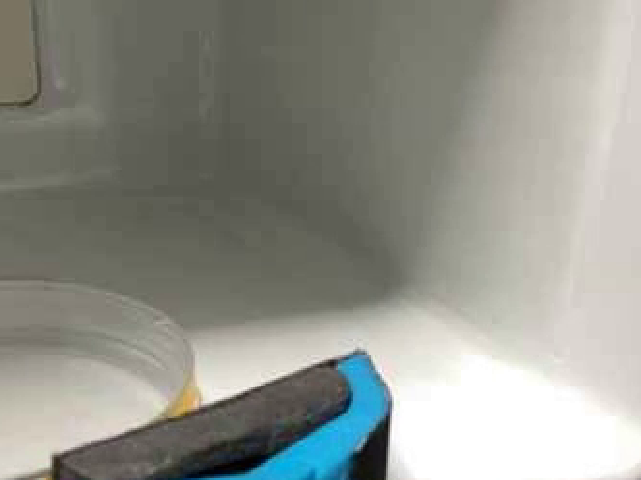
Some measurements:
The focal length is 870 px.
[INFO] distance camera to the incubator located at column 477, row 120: 25 centimetres
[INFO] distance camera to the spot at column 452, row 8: 26 centimetres
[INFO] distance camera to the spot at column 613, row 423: 21 centimetres
